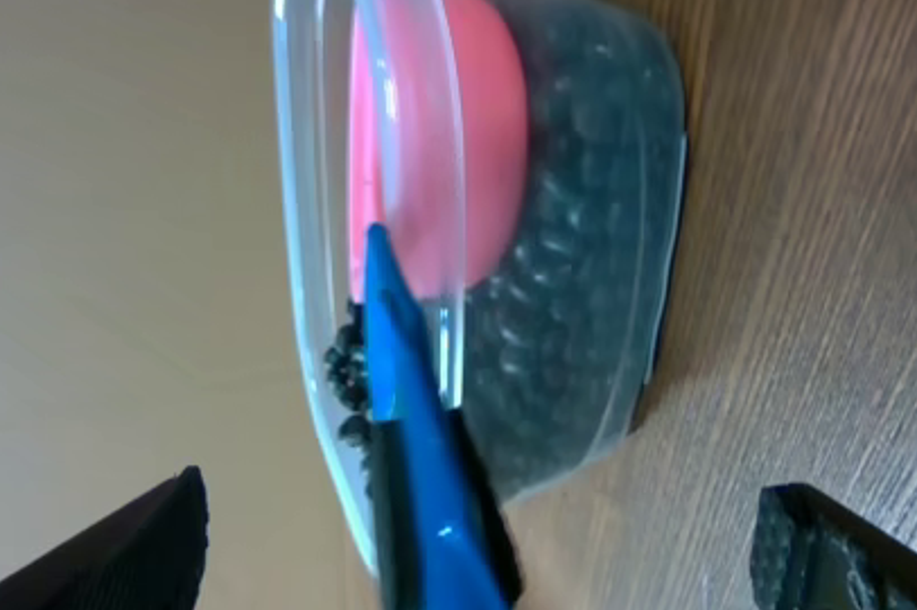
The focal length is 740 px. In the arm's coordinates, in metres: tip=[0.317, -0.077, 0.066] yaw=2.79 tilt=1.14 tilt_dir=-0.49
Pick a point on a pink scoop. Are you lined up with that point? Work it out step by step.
Pink scoop: pixel (486, 55)
Where the gripper would land, going straight down: (900, 395)
Error right in the picture ≈ -0.068 m
Error up in the picture ≈ 0.055 m
Picture right, in the arm's axes = (cos(yaw), sin(yaw)) = (cos(2.79), sin(2.79)) = (-0.939, 0.344)
Picture up, in the arm's axes = (-sin(yaw), cos(yaw)) = (-0.344, -0.939)
Move = error right × picture right + error up × picture up = -0.068 × (-0.939, 0.344) + 0.055 × (-0.344, -0.939) = (0.045, -0.075) m
Goal = tip + move = (0.317, -0.077) + (0.045, -0.075) = (0.362, -0.152) m
Distance to move = √(0.045² + (-0.075)²) = 0.087 m
Lined up (within 0.02 m)? 0.087 ≥ 0.02, so no
